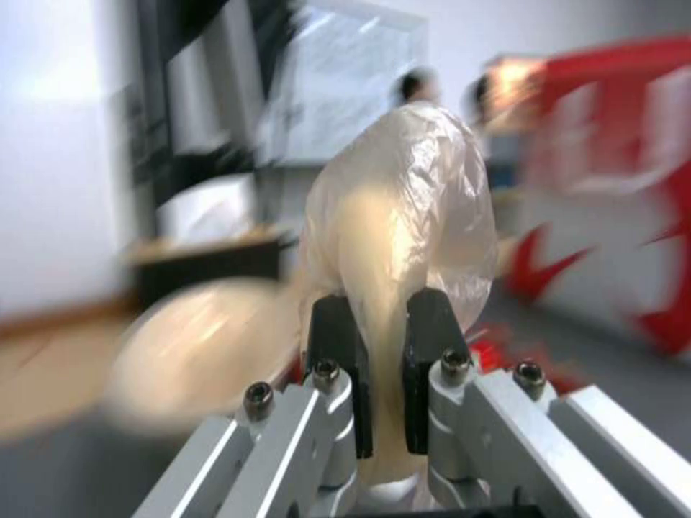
Say the depth of the spot at column 374, row 46.
a. 1.2 m
b. 2.5 m
Answer: b
how far between the spot at column 361, row 29 and the spot at column 356, row 94
a. 3.4 m
b. 1.6 m
c. 0.7 m
d. 0.3 m
Answer: d
I'd like the distance from the camera to the spot at column 471, row 62.
a. 1.8 m
b. 1.2 m
c. 0.8 m
d. 2.8 m
Answer: d
What is the depth value of the spot at column 393, row 21?
a. 2.5 m
b. 1.7 m
Answer: a
How far off is the spot at column 472, row 60 from whoever took this picture?
a. 1.4 m
b. 0.7 m
c. 2.8 m
Answer: c
Estimate the true distance between the spot at column 374, row 46 and the spot at column 471, row 62.
a. 1.4 m
b. 0.9 m
c. 3.6 m
d. 2.2 m
Answer: b
is the spot at column 322, row 39 closer than 1 m to the camera
a. No
b. Yes
Answer: a
